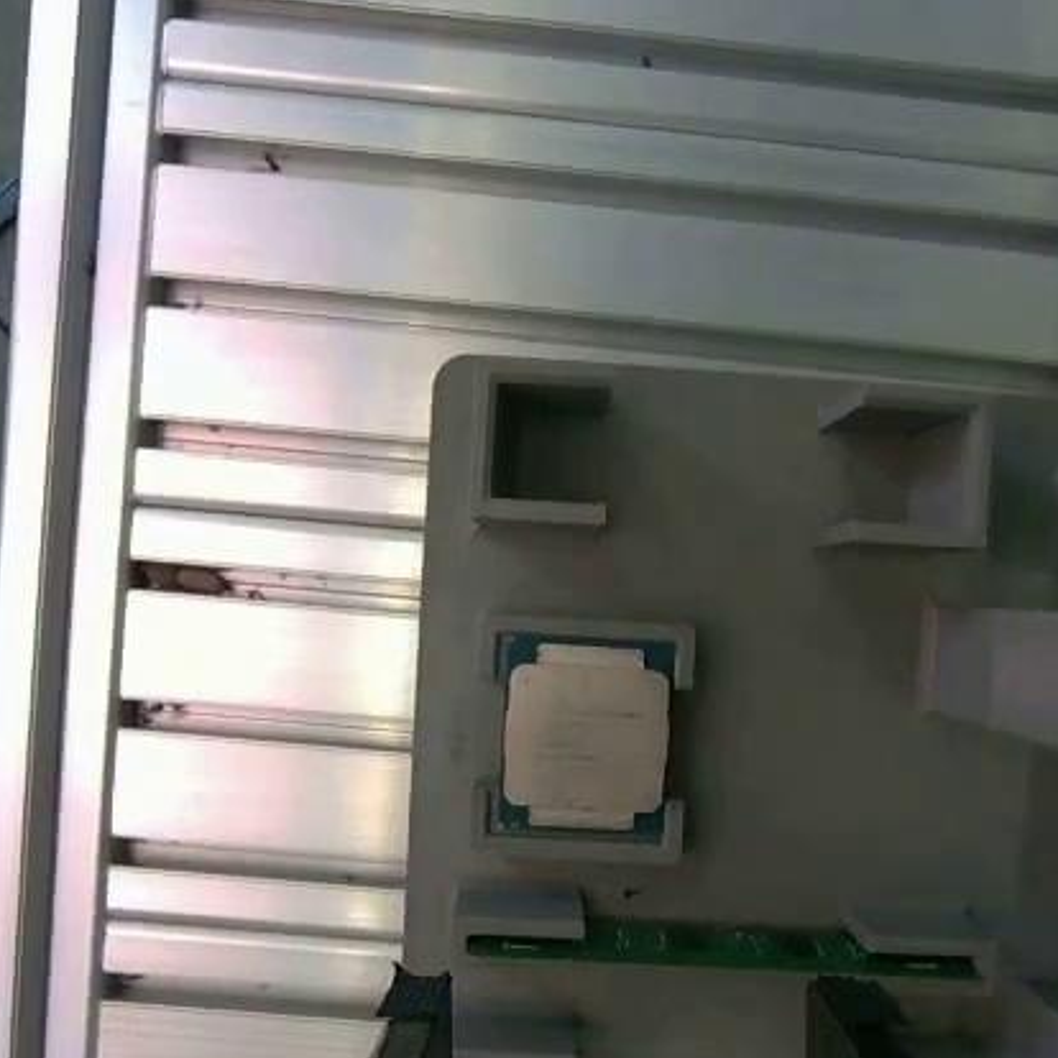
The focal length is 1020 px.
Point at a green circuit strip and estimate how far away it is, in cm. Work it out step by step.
Pixel: (619, 941)
Edges: (479, 935), (969, 959)
Apparent span = sqrt((969 - 479)^2 + (959 - 935)^2) = 491 px
Actual span: about 13.2 cm
Distance from the camera = focal length * actual span / apparent span = 1020 * 13.2 / 491 = 27.4 cm
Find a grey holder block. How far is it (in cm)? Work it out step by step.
Pixel: (916, 453)
Edges: (905, 394), (905, 548)
Apparent span = 548 - 394 = 154 px
Actual span: about 3.8 cm
Distance from the camera = focal length * actual span / apparent span = 1020 * 3.8 / 154 = 25.2 cm
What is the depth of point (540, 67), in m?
0.28
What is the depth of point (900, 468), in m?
0.28
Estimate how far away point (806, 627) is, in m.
0.28
